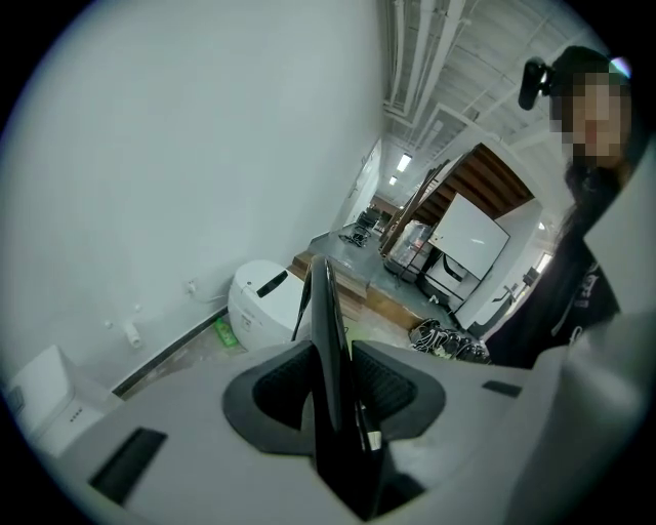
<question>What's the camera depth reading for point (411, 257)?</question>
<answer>2.64 metres</answer>
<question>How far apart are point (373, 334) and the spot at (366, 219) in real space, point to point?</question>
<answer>5.04 metres</answer>
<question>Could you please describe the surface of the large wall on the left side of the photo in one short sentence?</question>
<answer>The wall looks plain and smooth, with no pattern on it.</answer>
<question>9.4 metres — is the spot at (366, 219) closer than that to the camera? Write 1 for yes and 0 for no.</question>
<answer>1</answer>
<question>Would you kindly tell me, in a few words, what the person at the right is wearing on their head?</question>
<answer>A dark hat or cap</answer>
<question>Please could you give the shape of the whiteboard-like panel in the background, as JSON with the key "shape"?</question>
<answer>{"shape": "rectangular"}</answer>
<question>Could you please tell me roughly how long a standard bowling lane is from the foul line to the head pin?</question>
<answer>About 18 metres (60 feet)</answer>
